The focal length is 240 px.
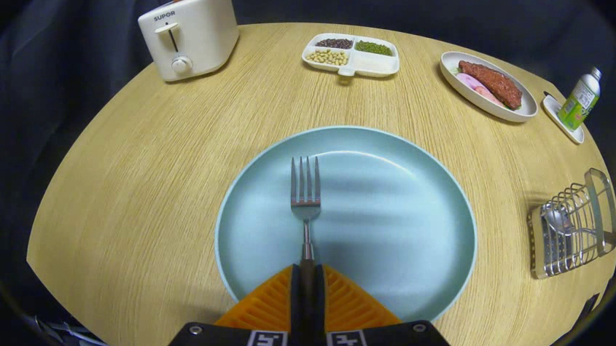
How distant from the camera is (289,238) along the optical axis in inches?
6.96

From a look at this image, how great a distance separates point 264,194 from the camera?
0.196 m

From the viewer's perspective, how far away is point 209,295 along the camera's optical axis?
0.154 m

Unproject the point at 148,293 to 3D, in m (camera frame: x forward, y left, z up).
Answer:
(0.148, 0.140, -0.122)

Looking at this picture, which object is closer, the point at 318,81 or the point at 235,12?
the point at 318,81

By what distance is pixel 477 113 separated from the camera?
0.281 m

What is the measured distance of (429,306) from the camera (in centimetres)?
13.0

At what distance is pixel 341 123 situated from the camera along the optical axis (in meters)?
0.261

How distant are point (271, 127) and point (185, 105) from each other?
14.8 centimetres

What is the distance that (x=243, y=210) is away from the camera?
7.23 inches

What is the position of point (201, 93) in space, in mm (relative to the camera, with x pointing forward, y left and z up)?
(311, 158, 135)

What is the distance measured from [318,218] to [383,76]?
0.266 m

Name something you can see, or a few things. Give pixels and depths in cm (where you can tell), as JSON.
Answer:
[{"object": "wire cutlery holder", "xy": [572, 232]}, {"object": "fork", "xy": [305, 195], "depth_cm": 19.6}, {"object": "plate", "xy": [419, 250], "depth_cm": 16.6}]

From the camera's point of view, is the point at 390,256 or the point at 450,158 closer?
the point at 390,256

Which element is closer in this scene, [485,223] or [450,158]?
[485,223]

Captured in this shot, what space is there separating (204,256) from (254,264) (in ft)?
0.156

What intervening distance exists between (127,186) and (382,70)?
0.384 m

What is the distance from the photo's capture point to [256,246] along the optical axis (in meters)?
0.171
